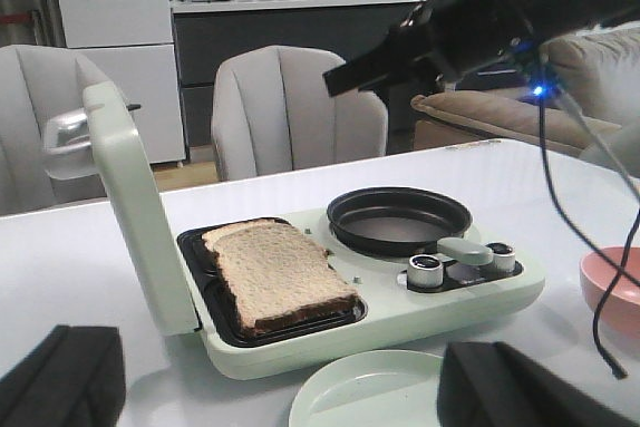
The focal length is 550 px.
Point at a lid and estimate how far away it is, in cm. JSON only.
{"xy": [118, 151], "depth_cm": 35.2}
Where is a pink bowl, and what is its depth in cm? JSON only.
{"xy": [621, 311], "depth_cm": 50.0}
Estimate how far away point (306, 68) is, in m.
1.47
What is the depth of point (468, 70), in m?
0.41
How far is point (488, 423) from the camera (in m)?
0.09
